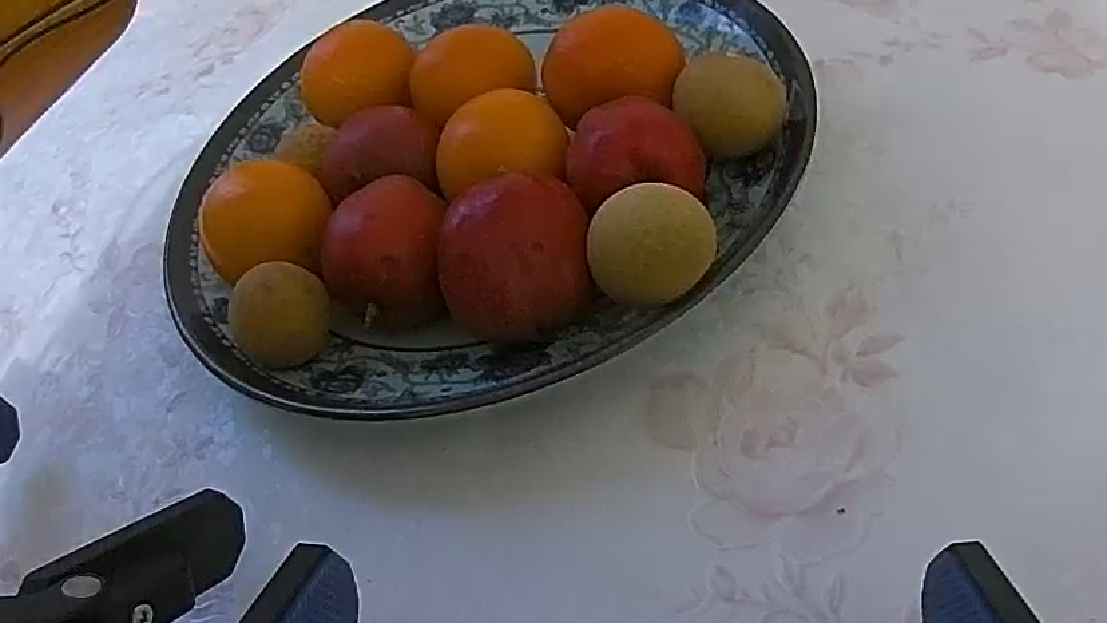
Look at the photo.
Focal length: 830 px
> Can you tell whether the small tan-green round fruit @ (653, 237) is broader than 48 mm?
no
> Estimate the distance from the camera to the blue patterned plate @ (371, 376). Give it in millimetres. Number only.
170
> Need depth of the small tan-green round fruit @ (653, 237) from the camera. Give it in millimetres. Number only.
151
